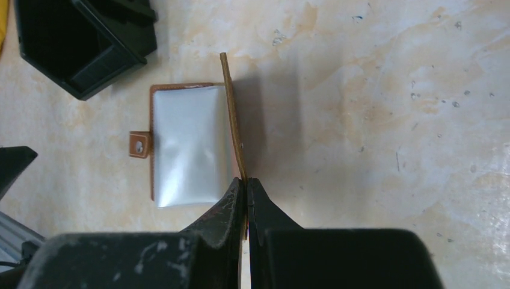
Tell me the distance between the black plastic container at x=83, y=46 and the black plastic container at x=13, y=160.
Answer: 15.3cm
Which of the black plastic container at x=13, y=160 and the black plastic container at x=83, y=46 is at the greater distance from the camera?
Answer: the black plastic container at x=83, y=46
